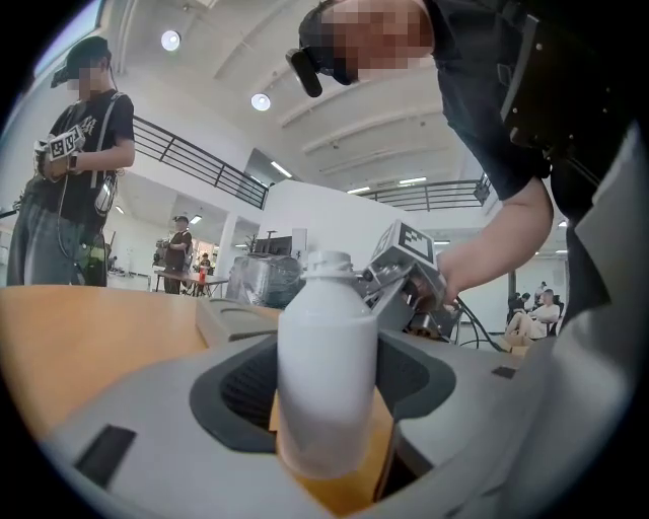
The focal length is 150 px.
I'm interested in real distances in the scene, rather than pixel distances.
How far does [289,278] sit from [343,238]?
6.140 feet

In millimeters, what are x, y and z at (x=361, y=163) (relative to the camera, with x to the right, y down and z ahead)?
(1803, -4427, 6540)

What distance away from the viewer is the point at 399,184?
6926 millimetres

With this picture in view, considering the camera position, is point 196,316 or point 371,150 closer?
point 196,316

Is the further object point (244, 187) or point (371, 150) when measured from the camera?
point (371, 150)

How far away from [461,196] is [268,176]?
8.072 metres

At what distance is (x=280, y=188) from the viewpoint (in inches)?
189.41

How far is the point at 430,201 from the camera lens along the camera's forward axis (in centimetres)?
401.6

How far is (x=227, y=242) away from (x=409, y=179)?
828.8 cm

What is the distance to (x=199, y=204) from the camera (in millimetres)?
3722

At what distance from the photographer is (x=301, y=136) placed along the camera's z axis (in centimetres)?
566.3

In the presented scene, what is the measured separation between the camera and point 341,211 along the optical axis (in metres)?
3.289

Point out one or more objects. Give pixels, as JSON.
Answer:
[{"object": "bottle", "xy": [327, 356]}]

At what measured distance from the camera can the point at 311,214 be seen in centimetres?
374.4

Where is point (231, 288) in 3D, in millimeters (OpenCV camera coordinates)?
(-990, 347, 1485)

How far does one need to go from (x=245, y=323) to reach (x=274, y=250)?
335.7 cm

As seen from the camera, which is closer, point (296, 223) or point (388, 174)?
point (296, 223)

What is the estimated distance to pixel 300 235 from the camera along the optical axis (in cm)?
310.4
